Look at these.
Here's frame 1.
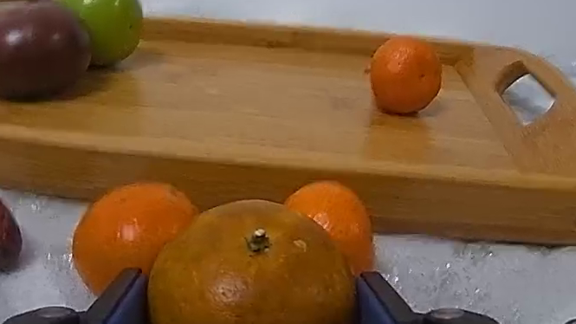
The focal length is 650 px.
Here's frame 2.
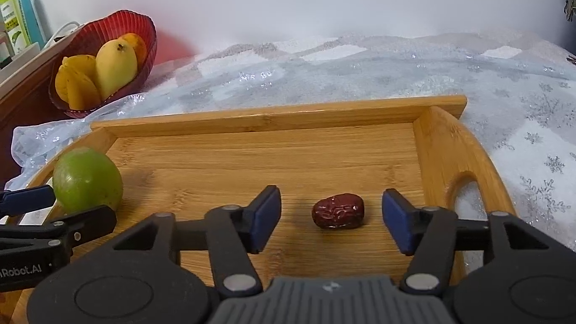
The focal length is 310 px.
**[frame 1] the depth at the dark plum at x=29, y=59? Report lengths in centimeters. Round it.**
It's about 31 centimeters away.

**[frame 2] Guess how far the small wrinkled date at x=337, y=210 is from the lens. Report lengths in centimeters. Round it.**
Its depth is about 16 centimeters.

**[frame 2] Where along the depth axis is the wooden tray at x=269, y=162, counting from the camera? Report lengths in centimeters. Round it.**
Maybe 22 centimeters.

